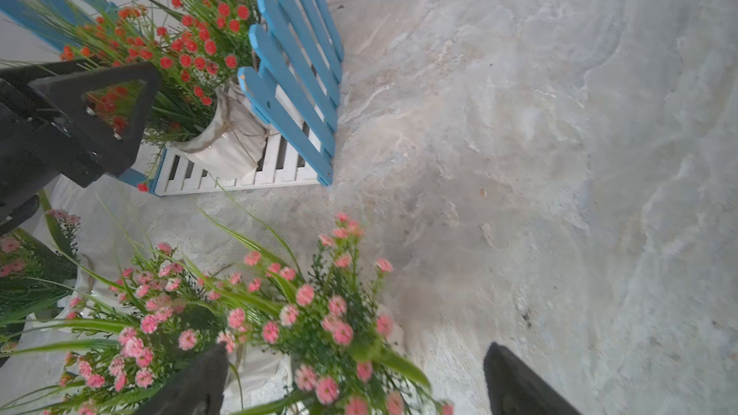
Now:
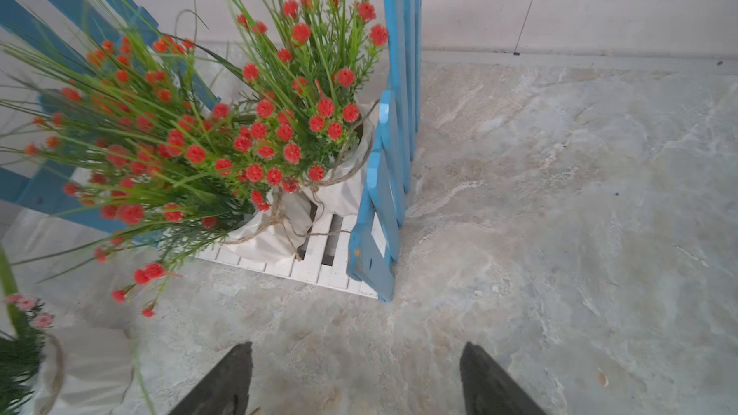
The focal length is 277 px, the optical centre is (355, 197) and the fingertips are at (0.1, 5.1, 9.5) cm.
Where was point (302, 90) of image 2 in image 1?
[210, 5]
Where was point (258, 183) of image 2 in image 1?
[191, 71]
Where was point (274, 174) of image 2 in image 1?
[199, 60]
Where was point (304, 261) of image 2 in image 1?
[263, 170]
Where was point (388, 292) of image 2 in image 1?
[327, 176]
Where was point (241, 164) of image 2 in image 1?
[178, 59]
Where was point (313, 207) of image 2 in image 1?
[265, 131]
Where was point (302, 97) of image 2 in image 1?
[211, 10]
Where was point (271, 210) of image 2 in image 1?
[221, 116]
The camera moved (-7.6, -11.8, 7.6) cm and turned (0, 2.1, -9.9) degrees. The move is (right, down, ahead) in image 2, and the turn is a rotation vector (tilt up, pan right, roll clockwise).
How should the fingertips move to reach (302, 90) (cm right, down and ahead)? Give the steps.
Same point in image 1: (210, 5)
Lens distortion: small, but non-square pixels can throw off triangulation
Depth ≈ 16.7 cm
Right of the camera ≈ -3.2 cm
Down from the camera ≈ -6.0 cm
From the fingertips = (right, down, depth) − fingertips = (-3.2, -6.0, 16.7) − (0.1, 5.1, 9.5) = (-3.3, -11.1, 7.2) cm
Would the fingertips close on that exact spot? no
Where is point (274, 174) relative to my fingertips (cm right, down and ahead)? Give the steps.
Same point in image 1: (199, 60)
Lens distortion: small, but non-square pixels can throw off triangulation
Depth ≈ 15.8 cm
Right of the camera = (x − centre x) × depth ÷ focal length = (274 − 355) × 15.8 ÷ 277 = -4.6 cm
Down from the camera = (y − centre y) × depth ÷ focal length = (174 − 197) × 15.8 ÷ 277 = -1.3 cm
From the fingertips = (right, down, depth) − fingertips = (-4.6, -1.3, 15.8) − (0.1, 5.1, 9.5) = (-4.7, -6.4, 6.3) cm
Would the fingertips close on that exact spot? no
